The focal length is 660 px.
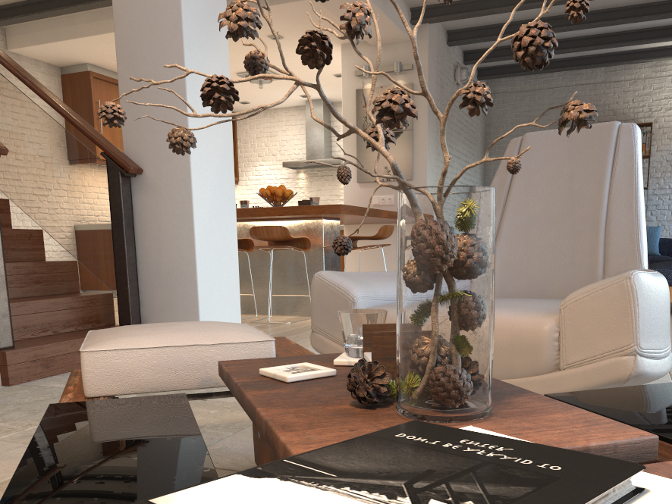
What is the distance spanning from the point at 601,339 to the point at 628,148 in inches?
38.4

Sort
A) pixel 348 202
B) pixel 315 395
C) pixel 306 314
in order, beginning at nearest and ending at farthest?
1. pixel 315 395
2. pixel 306 314
3. pixel 348 202

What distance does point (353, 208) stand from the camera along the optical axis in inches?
215

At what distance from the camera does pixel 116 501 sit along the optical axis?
0.72 meters

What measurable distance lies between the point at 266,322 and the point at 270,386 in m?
4.34

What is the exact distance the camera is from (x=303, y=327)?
5.02 m

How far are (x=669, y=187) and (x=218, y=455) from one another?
932 cm

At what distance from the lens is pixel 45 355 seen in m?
3.15

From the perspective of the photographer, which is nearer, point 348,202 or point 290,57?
point 348,202

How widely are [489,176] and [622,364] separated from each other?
935 centimetres

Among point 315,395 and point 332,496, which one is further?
point 315,395

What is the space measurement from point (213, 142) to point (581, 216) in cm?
232

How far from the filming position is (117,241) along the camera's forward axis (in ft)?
12.5

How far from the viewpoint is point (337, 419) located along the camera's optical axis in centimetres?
80

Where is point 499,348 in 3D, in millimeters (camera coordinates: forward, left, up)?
(1641, -411, -240)

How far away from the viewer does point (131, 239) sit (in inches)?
152

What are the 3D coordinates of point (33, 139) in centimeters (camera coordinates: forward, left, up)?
(408, 177, 64)

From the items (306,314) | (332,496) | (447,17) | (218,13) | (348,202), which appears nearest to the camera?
(332,496)

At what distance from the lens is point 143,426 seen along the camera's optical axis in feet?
3.43

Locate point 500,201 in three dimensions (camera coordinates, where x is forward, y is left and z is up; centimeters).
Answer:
(246, -60, 18)

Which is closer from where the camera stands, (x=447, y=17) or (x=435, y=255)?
(x=435, y=255)

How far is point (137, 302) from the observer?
386 centimetres

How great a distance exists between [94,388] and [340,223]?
19.8 feet
